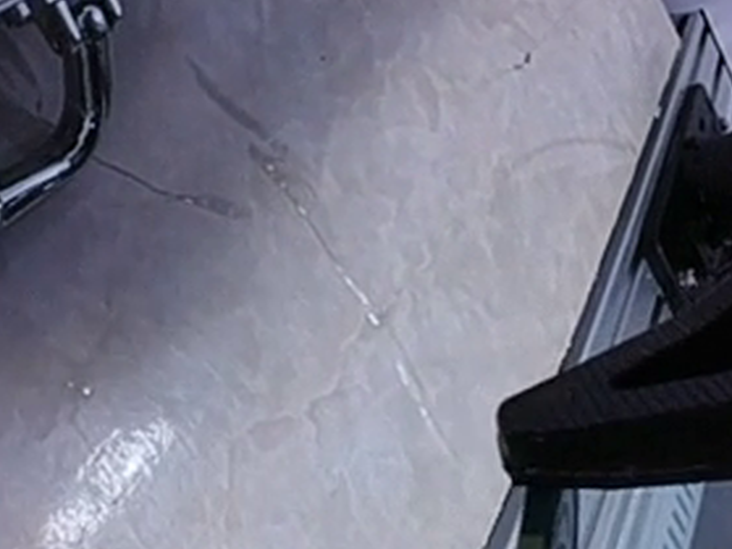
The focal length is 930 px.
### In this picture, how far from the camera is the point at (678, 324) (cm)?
12.0 centimetres.

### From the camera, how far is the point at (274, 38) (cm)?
28.3 centimetres.

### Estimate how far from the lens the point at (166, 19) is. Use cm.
24.9 centimetres.

